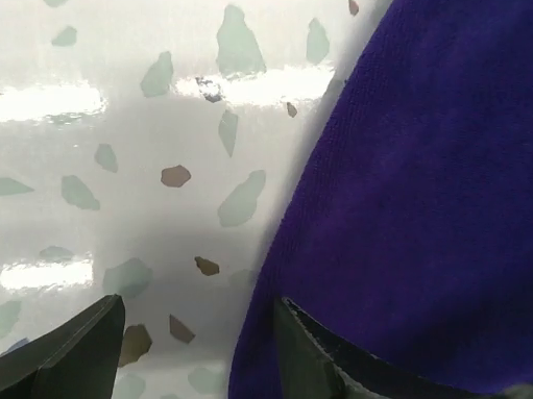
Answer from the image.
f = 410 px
Operator: Lateral offset, tool tip to the purple cloth at pixel [411, 240] (mm)?
Robot: 79 right
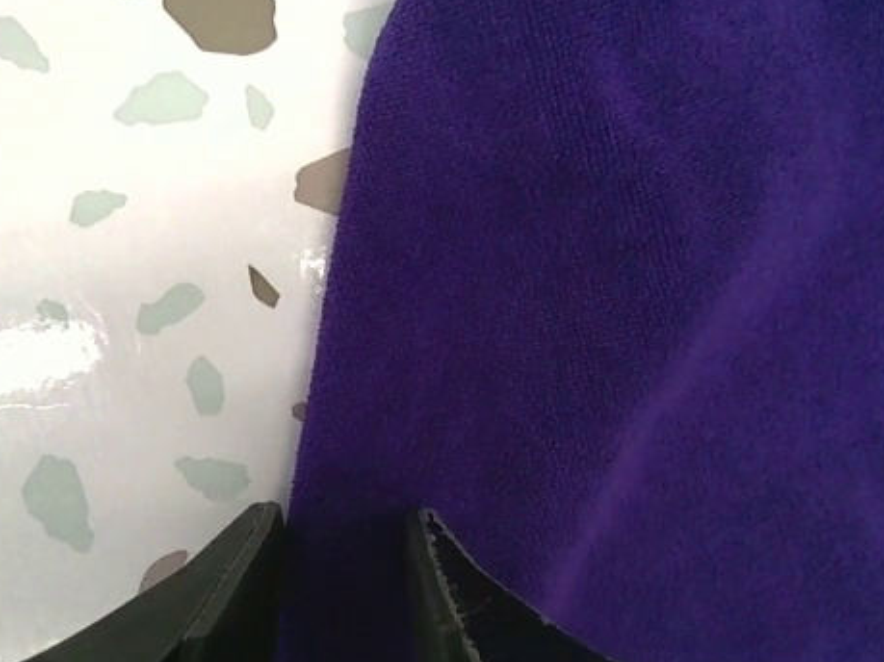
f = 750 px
Operator: Lateral offset, tool tip to the purple cloth at pixel [655, 324] (mm)?
Robot: 63 right
